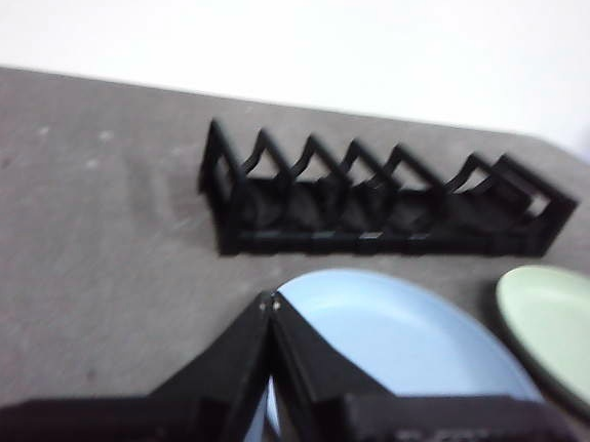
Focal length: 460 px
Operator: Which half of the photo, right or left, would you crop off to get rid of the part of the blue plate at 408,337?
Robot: Right
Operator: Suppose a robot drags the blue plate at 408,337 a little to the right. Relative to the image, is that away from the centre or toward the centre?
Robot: Away from the centre
